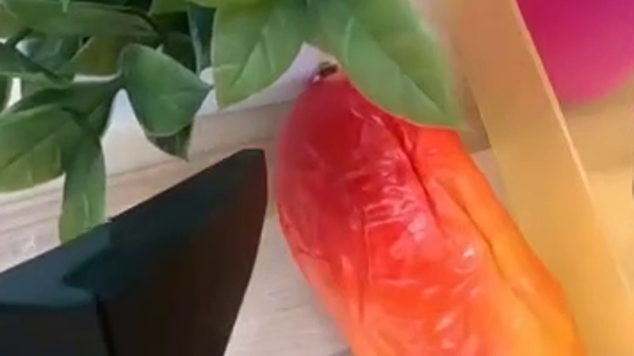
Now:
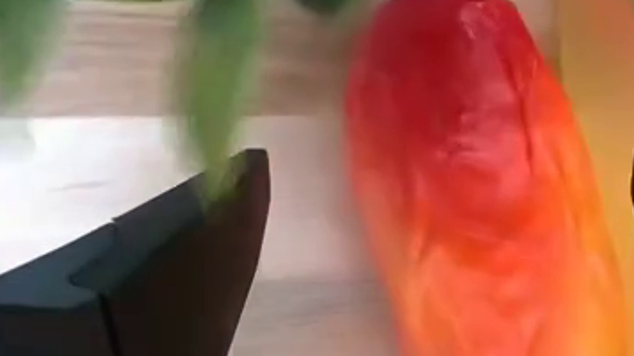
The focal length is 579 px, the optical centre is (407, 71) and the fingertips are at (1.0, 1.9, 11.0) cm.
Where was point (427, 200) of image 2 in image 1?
[351, 265]
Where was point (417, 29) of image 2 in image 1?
[319, 122]
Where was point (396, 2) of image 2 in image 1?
[301, 104]
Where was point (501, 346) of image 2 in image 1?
out of view
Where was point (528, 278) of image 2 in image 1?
[457, 311]
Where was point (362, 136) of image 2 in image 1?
[290, 228]
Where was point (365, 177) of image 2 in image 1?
[300, 261]
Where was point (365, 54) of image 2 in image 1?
[280, 158]
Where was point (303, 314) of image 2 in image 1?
out of view
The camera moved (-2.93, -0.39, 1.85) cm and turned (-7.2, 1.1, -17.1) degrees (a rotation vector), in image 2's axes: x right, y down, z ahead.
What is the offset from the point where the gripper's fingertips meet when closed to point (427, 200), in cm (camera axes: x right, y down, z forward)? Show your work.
In image 1: (351, 265)
Lens distortion: small
With the camera's turn undone = (351, 265) rotated by (7.2, -1.1, 17.1) degrees = (299, 163)
Disparity in x = 299 - 427 = -128 px
Pixels from centre = 299 - 407 = -108 px
Depth = (focal length * move right - pixels from centre * move ahead) / disparity = (579 * (-2.93) - (-108) * 1.85) / (-128) = (-1696.47 - (-199.8)) / (-128) = -1496.67 / (-128) = 11.7 cm
Right of the camera = (x - centre x) * depth / focal length = (427 - 407) * 11.7 / 579 = 0.4 cm
Down from the camera = (y - centre y) * depth / focal length = (200 - 71) * 11.7 / 579 = 2.6 cm
From the fingertips = (right, down, depth) - fingertips = (0.4, 2.6, 11.7) - (1.0, 1.9, 11.0) = (-0.6, 0.7, 0.7) cm
If I closed now, would that point be between the fingertips? yes
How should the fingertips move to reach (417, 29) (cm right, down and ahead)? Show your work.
In image 1: (319, 122)
Lens distortion: small
With the camera's turn undone = (319, 122) rotated by (7.2, -1.1, 17.1) degrees = (307, 20)
Disparity in x = 307 - 417 = -110 px
Pixels from centre = 307 - 407 = -100 px
Depth = (focal length * move right - pixels from centre * move ahead) / disparity = (579 * (-2.93) - (-100) * 1.85) / (-110) = (-1696.47 - (-185)) / (-110) = -1511.47 / (-110) = 13.7 cm
Right of the camera = (x - centre x) * depth / focal length = (417 - 407) * 13.7 / 579 = 0.2 cm
Down from the camera = (y - centre y) * depth / focal length = (29 - 71) * 13.7 / 579 = -1.0 cm
From the fingertips = (right, down, depth) - fingertips = (0.2, -1.0, 13.7) - (1.0, 1.9, 11.0) = (-0.8, -2.9, 2.7) cm
If I closed now, would that point be between the fingertips? no
